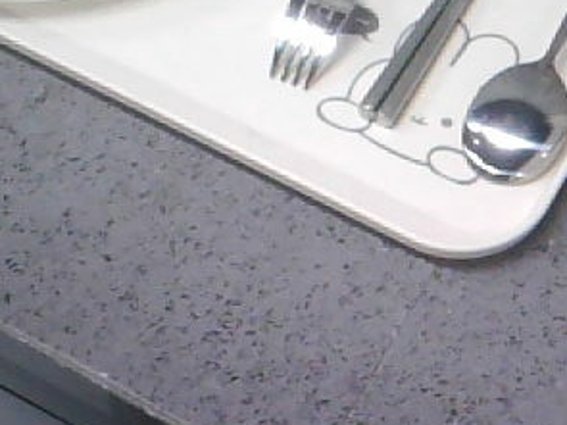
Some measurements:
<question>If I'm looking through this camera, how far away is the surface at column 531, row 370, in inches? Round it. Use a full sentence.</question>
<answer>The depth of the surface at column 531, row 370 is 12 in.</answer>
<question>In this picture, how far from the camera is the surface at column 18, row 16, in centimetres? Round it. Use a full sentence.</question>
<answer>Seen from the camera, the surface at column 18, row 16 lies at a depth of 40 cm.</answer>
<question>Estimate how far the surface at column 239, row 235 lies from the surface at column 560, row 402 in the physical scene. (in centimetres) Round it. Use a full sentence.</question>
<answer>Measured in 3D, the distance from the surface at column 560, row 402 to the surface at column 239, row 235 is 12 cm.</answer>
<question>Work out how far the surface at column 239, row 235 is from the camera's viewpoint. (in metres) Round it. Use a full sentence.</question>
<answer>The distance from the camera to the surface at column 239, row 235 is 0.34 m.</answer>
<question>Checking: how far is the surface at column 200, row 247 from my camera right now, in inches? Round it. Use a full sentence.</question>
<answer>Measured from the camera, the surface at column 200, row 247 is 13 in away.</answer>
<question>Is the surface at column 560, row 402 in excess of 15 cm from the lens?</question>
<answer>yep</answer>
